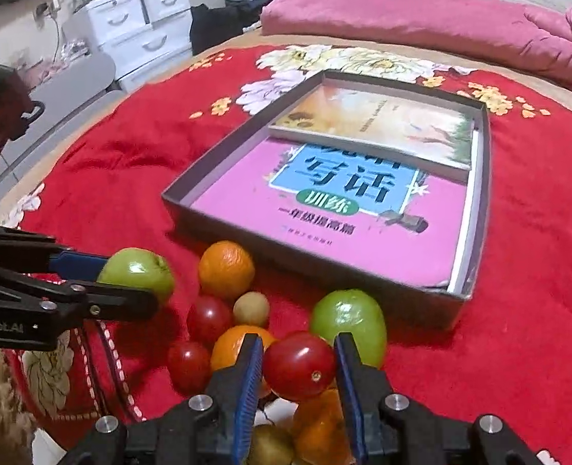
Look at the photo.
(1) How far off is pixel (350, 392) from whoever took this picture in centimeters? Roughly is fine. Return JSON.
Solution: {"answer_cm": 8}
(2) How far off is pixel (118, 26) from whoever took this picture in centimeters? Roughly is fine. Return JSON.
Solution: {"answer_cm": 105}
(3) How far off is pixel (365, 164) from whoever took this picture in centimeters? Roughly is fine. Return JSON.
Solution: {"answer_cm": 28}
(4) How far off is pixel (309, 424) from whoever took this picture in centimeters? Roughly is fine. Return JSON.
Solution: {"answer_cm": 12}
